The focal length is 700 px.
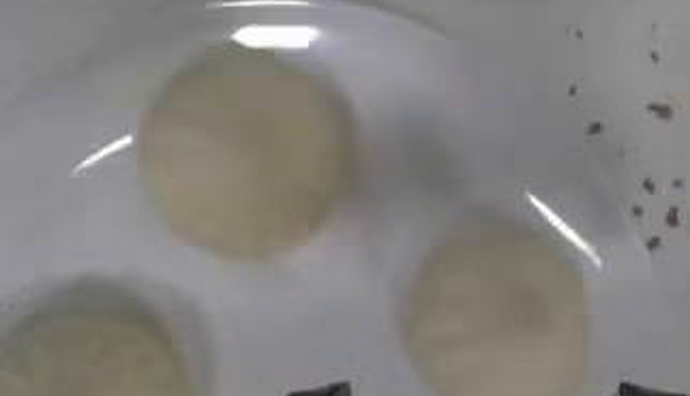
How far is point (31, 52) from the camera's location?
1.019 feet

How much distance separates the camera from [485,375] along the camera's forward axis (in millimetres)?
304

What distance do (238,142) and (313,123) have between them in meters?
0.03

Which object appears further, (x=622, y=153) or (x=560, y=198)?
(x=622, y=153)

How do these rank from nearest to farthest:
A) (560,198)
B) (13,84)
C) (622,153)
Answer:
(13,84)
(560,198)
(622,153)

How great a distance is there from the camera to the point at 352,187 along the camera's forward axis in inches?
12.19

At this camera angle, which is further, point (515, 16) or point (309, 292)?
point (515, 16)

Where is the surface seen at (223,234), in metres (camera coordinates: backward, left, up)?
(-0.301, 0.049, -0.015)

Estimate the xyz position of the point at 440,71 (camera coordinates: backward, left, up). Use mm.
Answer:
(-309, -43, 55)

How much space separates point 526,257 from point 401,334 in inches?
2.61

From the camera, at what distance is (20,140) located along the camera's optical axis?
0.29 m

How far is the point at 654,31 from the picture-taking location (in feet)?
1.16

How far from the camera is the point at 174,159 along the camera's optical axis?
0.30m

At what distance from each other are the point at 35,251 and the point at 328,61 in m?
0.14

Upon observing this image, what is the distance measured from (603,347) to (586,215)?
6.2 centimetres

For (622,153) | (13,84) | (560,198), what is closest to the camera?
(13,84)

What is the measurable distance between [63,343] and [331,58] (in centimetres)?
15.5

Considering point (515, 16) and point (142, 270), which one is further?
point (515, 16)

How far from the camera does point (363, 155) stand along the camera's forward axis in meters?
0.31

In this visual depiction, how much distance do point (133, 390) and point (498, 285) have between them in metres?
0.15

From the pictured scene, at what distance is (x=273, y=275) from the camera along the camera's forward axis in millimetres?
301

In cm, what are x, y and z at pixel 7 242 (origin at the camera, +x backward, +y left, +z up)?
(-28.4, 12.5, -1.7)

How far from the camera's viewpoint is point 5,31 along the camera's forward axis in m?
0.31
